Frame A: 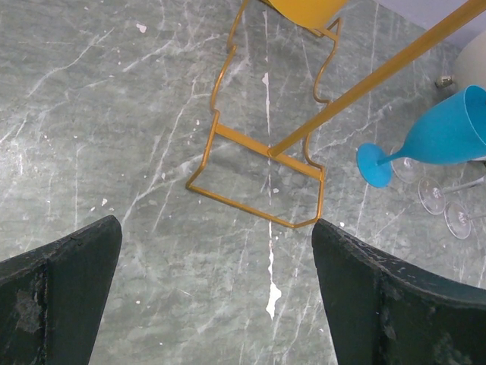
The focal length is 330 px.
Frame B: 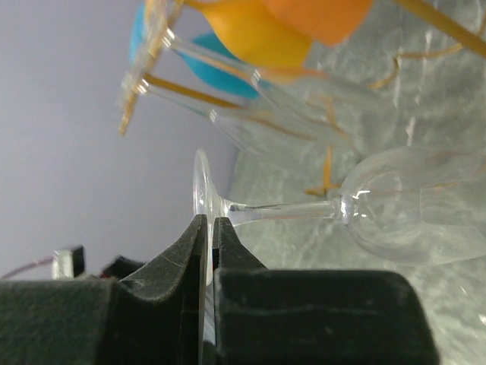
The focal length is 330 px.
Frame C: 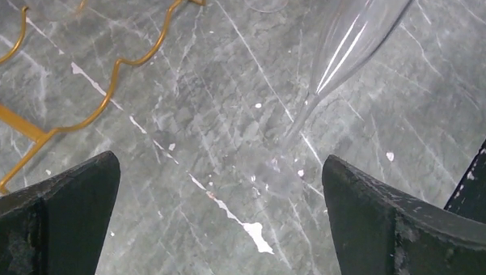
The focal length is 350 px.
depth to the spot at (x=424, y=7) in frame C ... 521 millimeters.
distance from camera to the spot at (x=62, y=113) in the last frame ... 388 millimeters.
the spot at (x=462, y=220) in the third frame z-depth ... 84 millimeters.
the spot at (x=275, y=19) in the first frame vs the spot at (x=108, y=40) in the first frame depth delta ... 147 millimeters.
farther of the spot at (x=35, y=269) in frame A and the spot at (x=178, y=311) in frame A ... The spot at (x=178, y=311) in frame A.
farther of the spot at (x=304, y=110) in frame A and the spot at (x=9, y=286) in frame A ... The spot at (x=304, y=110) in frame A.
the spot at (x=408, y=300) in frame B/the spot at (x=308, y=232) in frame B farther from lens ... The spot at (x=308, y=232) in frame B.
